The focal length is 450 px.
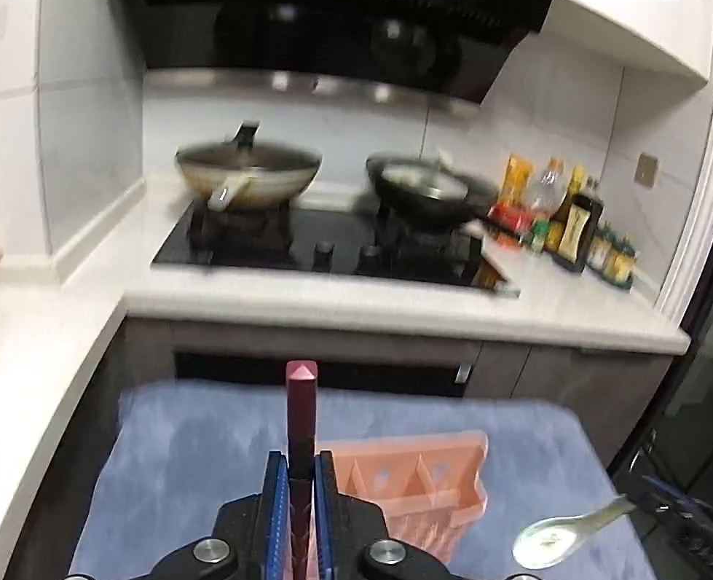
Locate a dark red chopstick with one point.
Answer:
[300,413]

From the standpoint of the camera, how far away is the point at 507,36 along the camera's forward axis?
0.899 m

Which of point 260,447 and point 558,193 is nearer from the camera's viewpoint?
point 260,447

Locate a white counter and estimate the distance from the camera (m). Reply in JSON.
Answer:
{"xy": [22, 370], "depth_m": 0.469}

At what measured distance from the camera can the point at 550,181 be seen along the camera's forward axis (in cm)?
125.2

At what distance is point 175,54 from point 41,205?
0.559 metres

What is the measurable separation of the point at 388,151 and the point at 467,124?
0.824 feet

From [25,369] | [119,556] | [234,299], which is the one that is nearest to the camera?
[119,556]

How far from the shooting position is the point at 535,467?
0.562 metres

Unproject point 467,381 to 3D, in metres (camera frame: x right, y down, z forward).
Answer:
(0.235, 0.184, 0.901)

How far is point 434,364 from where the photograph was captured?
0.864m

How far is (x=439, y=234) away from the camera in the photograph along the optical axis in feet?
3.442

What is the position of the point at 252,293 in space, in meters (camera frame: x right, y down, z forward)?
(-0.176, 0.004, 0.748)

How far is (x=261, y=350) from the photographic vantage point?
791mm

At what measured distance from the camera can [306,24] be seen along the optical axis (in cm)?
91.5

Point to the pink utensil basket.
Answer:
(414, 486)

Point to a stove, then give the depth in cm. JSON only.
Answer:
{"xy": [320, 245], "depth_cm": 88.5}

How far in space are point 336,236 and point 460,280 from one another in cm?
30.4

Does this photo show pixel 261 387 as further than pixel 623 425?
No

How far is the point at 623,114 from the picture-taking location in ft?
3.974

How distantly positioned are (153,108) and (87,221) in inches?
18.00

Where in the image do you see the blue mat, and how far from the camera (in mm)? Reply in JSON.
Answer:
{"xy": [182, 449], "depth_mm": 490}
